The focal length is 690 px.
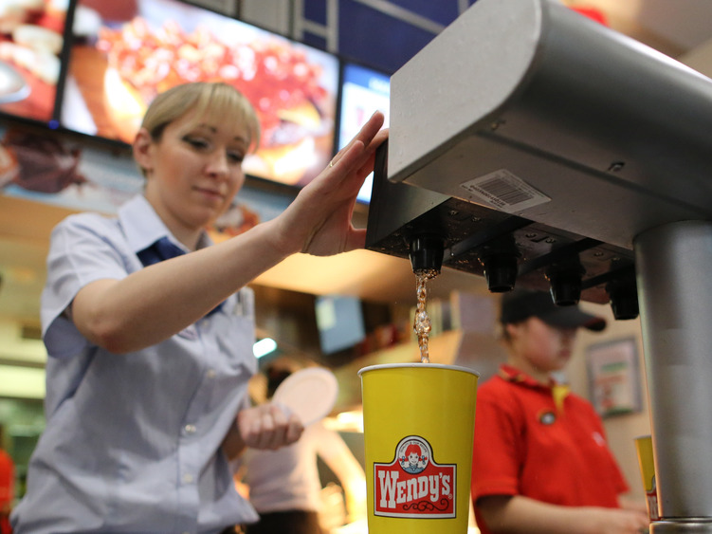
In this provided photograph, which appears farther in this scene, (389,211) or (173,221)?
(173,221)

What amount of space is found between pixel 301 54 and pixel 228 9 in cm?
46

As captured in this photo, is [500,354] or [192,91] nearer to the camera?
[192,91]

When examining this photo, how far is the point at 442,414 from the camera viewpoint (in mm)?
545

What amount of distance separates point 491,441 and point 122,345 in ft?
3.51

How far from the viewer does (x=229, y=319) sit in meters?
1.09

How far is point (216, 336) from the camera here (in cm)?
105

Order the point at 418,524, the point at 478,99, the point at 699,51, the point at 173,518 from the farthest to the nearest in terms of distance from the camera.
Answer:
the point at 699,51 > the point at 173,518 > the point at 418,524 > the point at 478,99

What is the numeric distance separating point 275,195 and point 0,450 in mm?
2844

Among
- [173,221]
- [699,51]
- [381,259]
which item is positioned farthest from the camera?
[699,51]

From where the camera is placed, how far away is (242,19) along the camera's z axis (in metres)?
2.80

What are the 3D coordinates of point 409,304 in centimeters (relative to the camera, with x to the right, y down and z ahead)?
(6, 5, 84)

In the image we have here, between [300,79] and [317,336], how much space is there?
1.22 metres

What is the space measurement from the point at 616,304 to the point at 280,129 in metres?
2.21

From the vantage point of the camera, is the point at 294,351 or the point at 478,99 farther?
the point at 294,351

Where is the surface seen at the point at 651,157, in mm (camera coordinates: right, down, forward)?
(197, -73, 456)

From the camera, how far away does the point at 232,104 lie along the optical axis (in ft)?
3.70

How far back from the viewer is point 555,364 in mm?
2035

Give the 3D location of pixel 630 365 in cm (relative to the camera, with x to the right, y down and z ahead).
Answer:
(141, 50, 350)

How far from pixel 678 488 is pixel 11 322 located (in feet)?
19.1

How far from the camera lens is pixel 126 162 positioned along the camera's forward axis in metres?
2.60

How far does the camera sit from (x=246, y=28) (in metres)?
2.77

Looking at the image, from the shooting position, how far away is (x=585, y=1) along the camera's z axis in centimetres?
345
